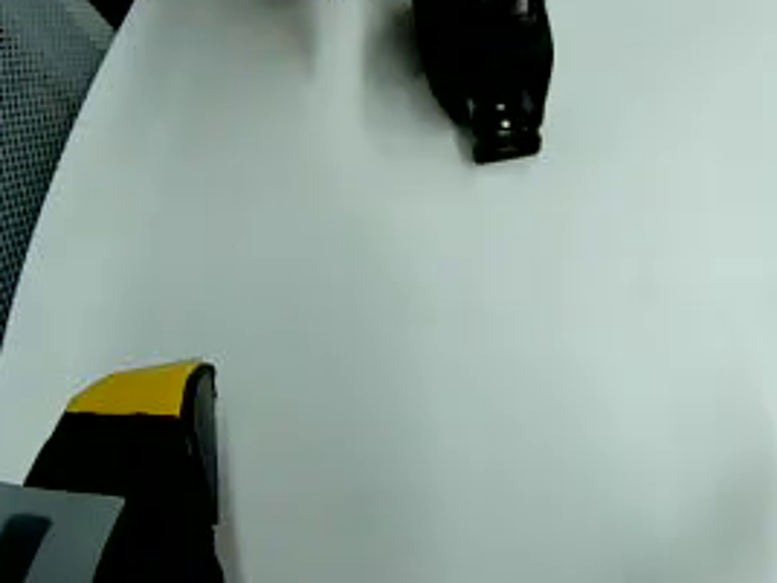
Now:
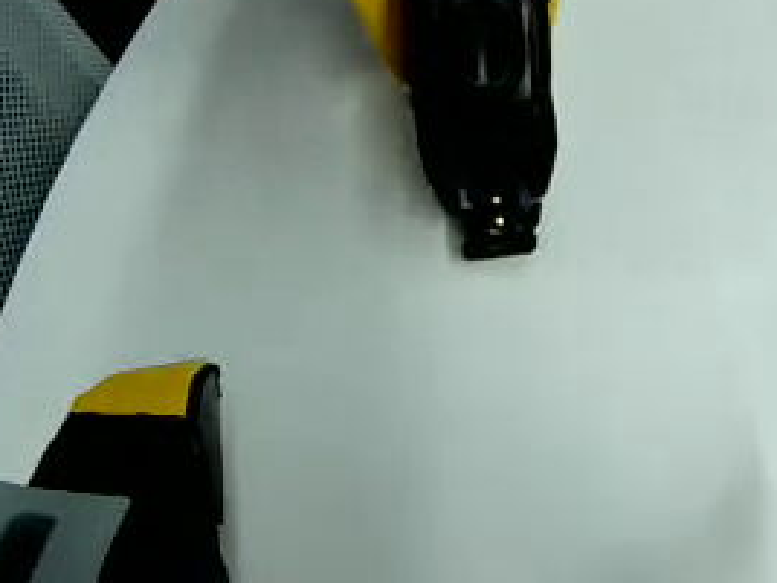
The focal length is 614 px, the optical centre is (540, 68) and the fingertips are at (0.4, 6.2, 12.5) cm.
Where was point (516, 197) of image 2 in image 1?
[520, 101]
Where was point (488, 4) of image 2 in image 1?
out of view
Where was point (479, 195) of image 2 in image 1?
[485, 104]
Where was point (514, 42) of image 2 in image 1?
out of view
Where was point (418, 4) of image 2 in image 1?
out of view
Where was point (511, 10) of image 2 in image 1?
out of view
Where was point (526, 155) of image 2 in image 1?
[527, 62]
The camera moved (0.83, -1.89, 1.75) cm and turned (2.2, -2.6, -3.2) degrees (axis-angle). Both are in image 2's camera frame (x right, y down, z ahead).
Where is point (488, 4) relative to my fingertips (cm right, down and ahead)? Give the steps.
In image 1: out of view, so can't triangulate
Depth by eye ≈ 17.6 cm
Right of the camera = (x − centre x) × depth ÷ focal length = (488 − 540) × 17.6 ÷ 614 = -1.5 cm
Down from the camera = (y − centre y) × depth ÷ focal length = (4 − 68) × 17.6 ÷ 614 = -1.8 cm
From the fingertips = (right, down, depth) − fingertips = (-1.5, -1.8, 17.6) − (0.4, 6.2, 12.5) = (-1.9, -8.0, 5.1) cm
Is that point where the fingertips would close? no
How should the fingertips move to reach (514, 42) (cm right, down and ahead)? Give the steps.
In image 1: out of view, so can't triangulate
Depth by eye ≈ 17.9 cm
Right of the camera = (x − centre x) × depth ÷ focal length = (514 − 540) × 17.9 ÷ 614 = -0.8 cm
Down from the camera = (y − centre y) × depth ÷ focal length = (42 − 68) × 17.9 ÷ 614 = -0.8 cm
From the fingertips = (right, down, depth) − fingertips = (-0.8, -0.8, 17.9) − (0.4, 6.2, 12.5) = (-1.2, -7.0, 5.4) cm
Is that point where the fingertips would close? no
